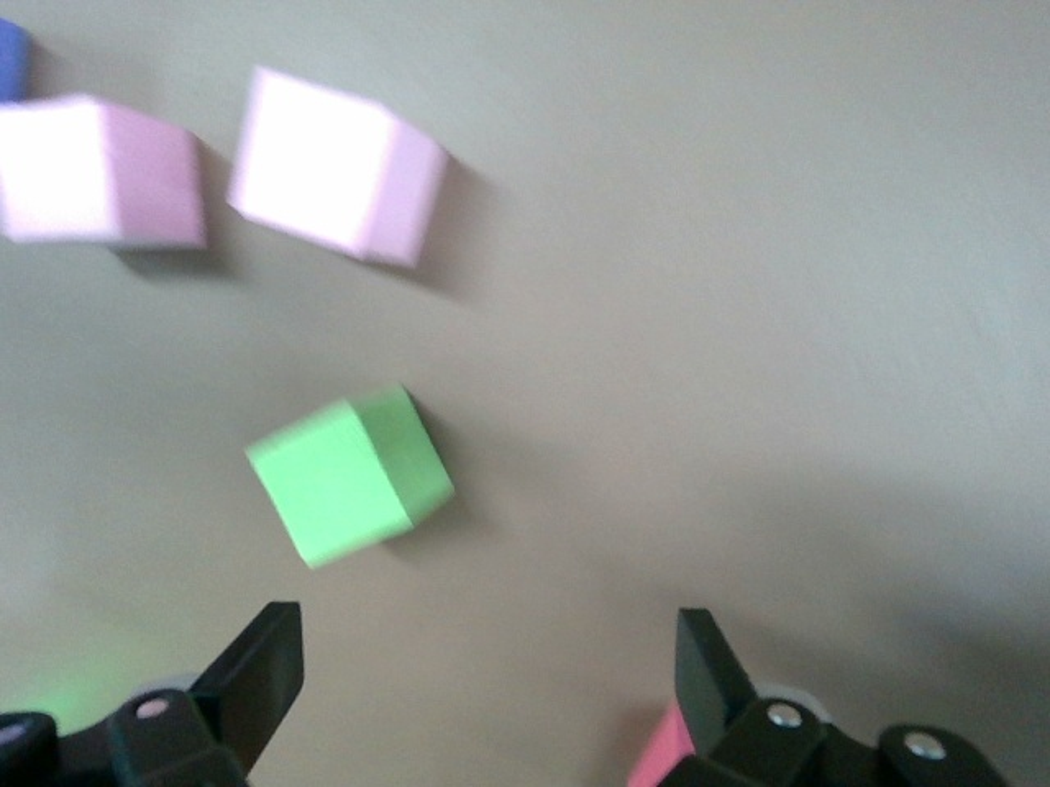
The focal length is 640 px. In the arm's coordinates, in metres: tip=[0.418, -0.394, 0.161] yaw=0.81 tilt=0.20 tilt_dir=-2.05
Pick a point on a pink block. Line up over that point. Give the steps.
Pink block: pixel (333, 171)
Going straight down, the gripper lands at: (572, 474)
Error right in the picture ≈ -0.088 m
Error up in the picture ≈ 0.144 m
Picture right, in the arm's axes = (cos(yaw), sin(yaw)) = (cos(0.81), sin(0.81)) = (0.689, 0.724)
Picture up, in the arm's axes = (-sin(yaw), cos(yaw)) = (-0.724, 0.689)
Move = error right · picture right + error up · picture up = -0.088 · (0.689, 0.724) + 0.144 · (-0.724, 0.689) = (-0.165, 0.036) m
New position = tip + move = (0.418, -0.394) + (-0.165, 0.036) = (0.253, -0.358) m
Length of the move = √((-0.165)² + 0.036²) = 0.169 m
Already lined up (within 0.02 m)? 0.169 ≥ 0.02, so no
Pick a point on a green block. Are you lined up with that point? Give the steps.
Green block: pixel (351, 474)
Going straight down, the gripper lands at: (572, 474)
Error right in the picture ≈ -0.092 m
Error up in the picture ≈ 0.014 m
Picture right, in the arm's axes = (cos(yaw), sin(yaw)) = (cos(0.81), sin(0.81)) = (0.689, 0.724)
Picture up, in the arm's axes = (-sin(yaw), cos(yaw)) = (-0.724, 0.689)
Move = error right · picture right + error up · picture up = -0.092 · (0.689, 0.724) + 0.014 · (-0.724, 0.689) = (-0.074, -0.057) m
New position = tip + move = (0.418, -0.394) + (-0.074, -0.057) = (0.344, -0.451) m
Length of the move = √((-0.074)² + (-0.057)²) = 0.093 m
Lined up (within 0.02 m)? 0.093 ≥ 0.02, so no
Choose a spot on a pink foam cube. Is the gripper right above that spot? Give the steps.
Pink foam cube: pixel (95, 171)
Going straight down, the gripper lands at: (572, 474)
Error right in the picture ≈ -0.207 m
Error up in the picture ≈ 0.152 m
Picture right, in the arm's axes = (cos(yaw), sin(yaw)) = (cos(0.81), sin(0.81)) = (0.689, 0.724)
Picture up, in the arm's axes = (-sin(yaw), cos(yaw)) = (-0.724, 0.689)
Move = error right · picture right + error up · picture up = -0.207 · (0.689, 0.724) + 0.152 · (-0.724, 0.689) = (-0.253, -0.045) m
New position = tip + move = (0.418, -0.394) + (-0.253, -0.045) = (0.165, -0.439) m
Length of the move = √((-0.253)² + (-0.045)²) = 0.257 m
Lined up (within 0.02 m)? 0.257 ≥ 0.02, so no
